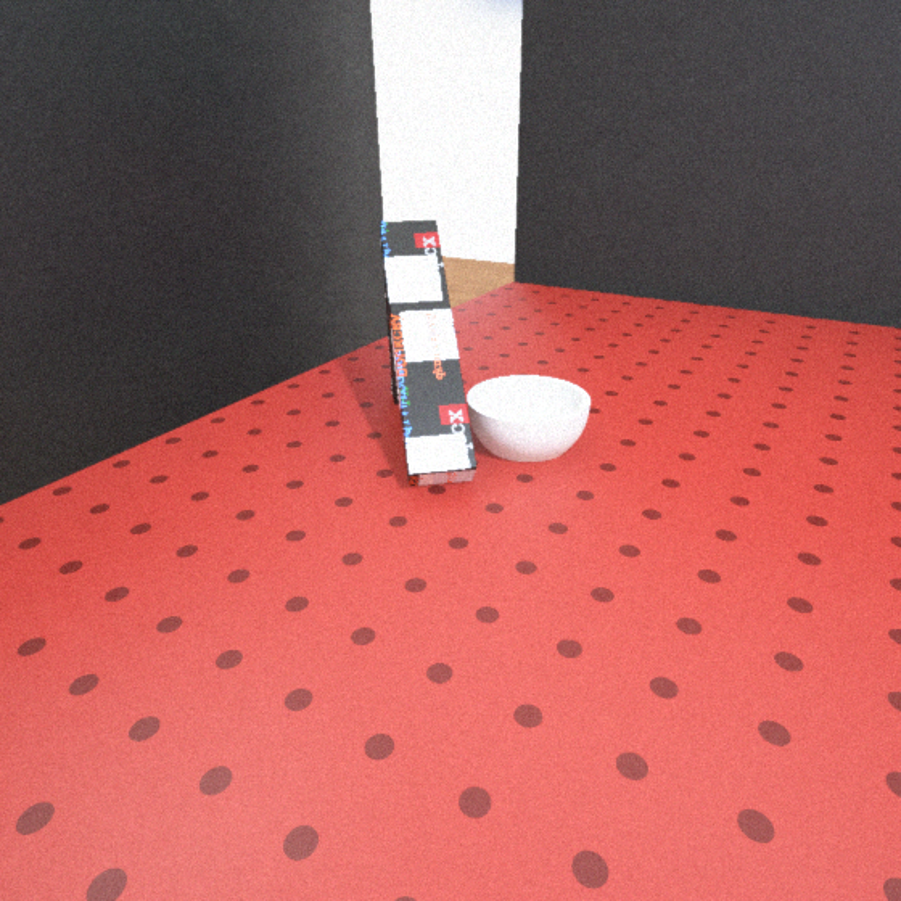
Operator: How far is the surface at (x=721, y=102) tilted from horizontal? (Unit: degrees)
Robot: about 90 degrees
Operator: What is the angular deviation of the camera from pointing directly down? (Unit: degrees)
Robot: about 62 degrees
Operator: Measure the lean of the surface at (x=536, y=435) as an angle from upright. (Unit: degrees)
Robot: about 7 degrees
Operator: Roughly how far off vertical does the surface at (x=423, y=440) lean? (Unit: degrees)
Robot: about 52 degrees
